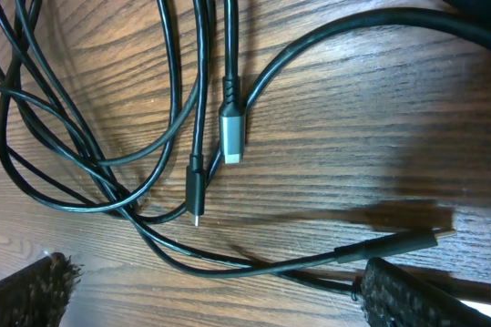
| TCP aim correction toward the silver plug at (231, 137) | 4 mm right; 29 mm up |
| the small black plug at (195, 197) depth estimate | 145 mm |
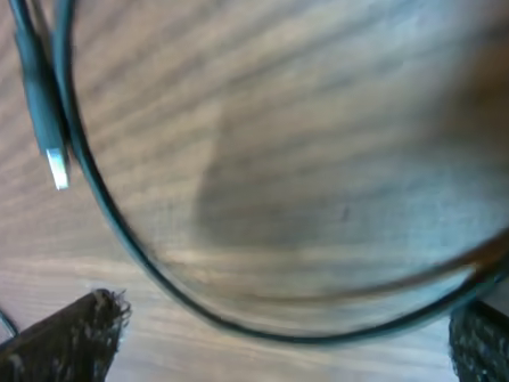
| TCP aim correction toward the plug at (43, 98) | 82 mm left; 44 mm up |
| the plug at (43, 98) depth estimate | 121 mm |
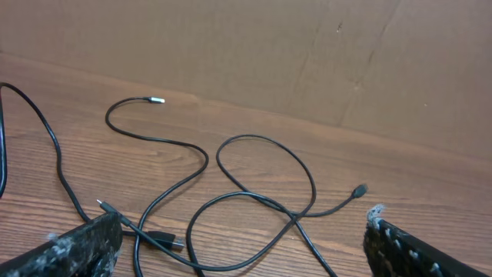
| TCP aim correction toward the black plug at (166, 240) | 81 mm left; 131 mm down |
| the black plug at (166, 240) depth estimate | 252 mm |
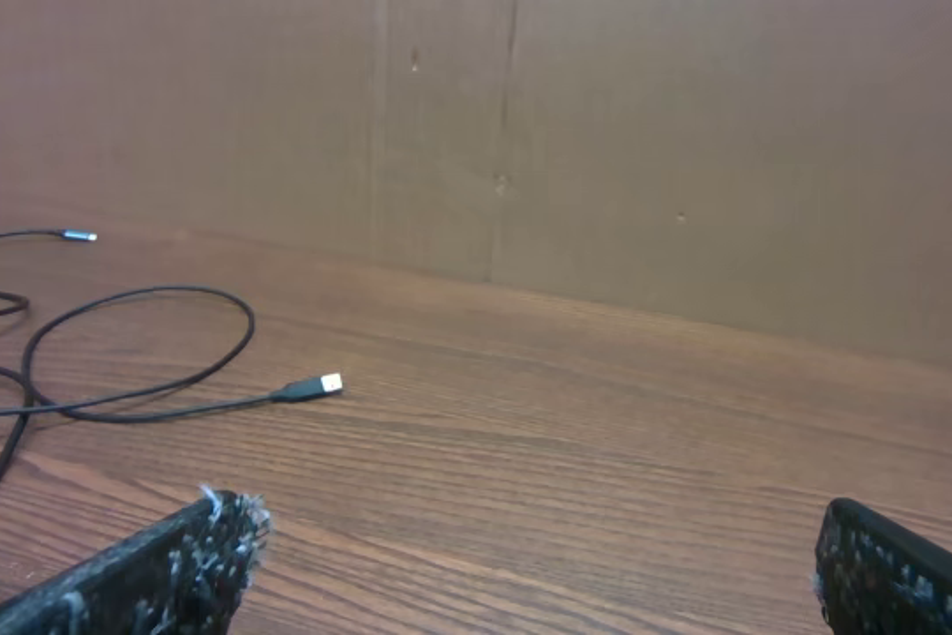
| the small plug at (316, 387) depth estimate | 425 mm |
